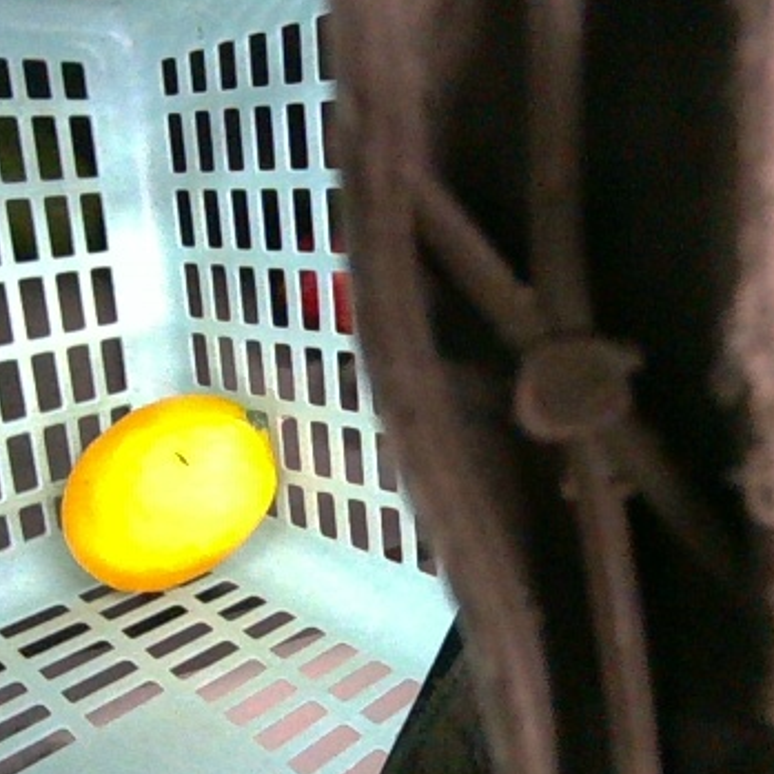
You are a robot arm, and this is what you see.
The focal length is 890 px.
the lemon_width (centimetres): 7.8
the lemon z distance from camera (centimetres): 30.6
